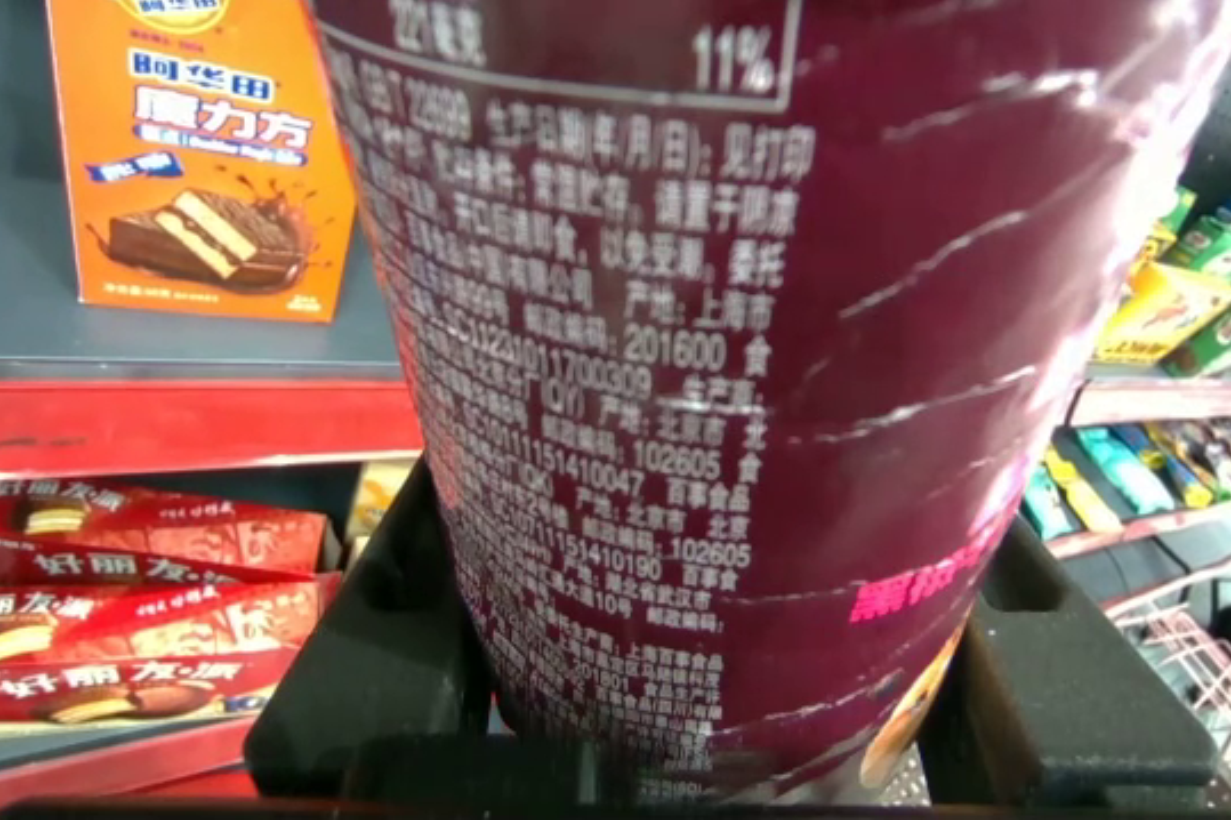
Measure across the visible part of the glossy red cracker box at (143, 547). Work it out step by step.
True size ≈ 6.4 cm
Opposite edges: (143, 489), (143, 581)
Apparent size = 581 - 489 = 92 px
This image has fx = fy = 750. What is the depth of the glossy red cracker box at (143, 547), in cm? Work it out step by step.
Depth = focal length · true size / apparent size = 750 · 6.4 / 92 = 52.2 cm
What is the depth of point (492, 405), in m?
0.056
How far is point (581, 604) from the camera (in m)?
0.065
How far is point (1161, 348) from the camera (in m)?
0.818
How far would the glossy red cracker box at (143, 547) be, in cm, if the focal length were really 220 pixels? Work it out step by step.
Depth = focal length · true size / apparent size = 220 · 6.4 / 92 = 15.3 cm
